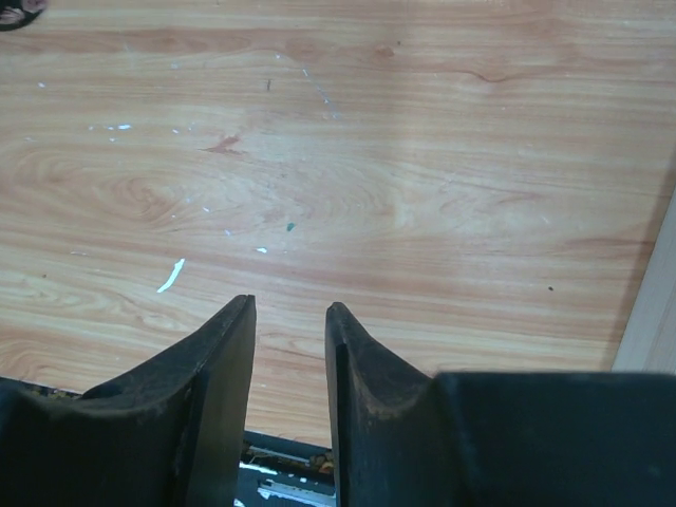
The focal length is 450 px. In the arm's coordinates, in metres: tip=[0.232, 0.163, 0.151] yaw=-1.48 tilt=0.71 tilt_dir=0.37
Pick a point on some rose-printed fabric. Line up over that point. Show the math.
Rose-printed fabric: pixel (3, 21)
Going straight down, the gripper lands at: (350, 235)
Offset right in the image ≈ -0.240 m
Offset up in the image ≈ 0.143 m
Image right, in the arm's axes = (cos(yaw), sin(yaw)) = (cos(-1.48), sin(-1.48)) = (0.091, -0.996)
Image up, in the arm's axes = (-sin(yaw), cos(yaw)) = (0.996, 0.091)
Move = offset right × image right + offset up × image up = -0.240 × (0.091, -0.996) + 0.143 × (0.996, 0.091) = (0.121, 0.252) m
Goal = tip + move = (0.232, 0.163) + (0.121, 0.252) = (0.353, 0.415) m
Length of the move = √(0.121² + 0.252²) = 0.280 m
Lined up before moving (within 0.02 m)? 0.280 ≥ 0.02, so no
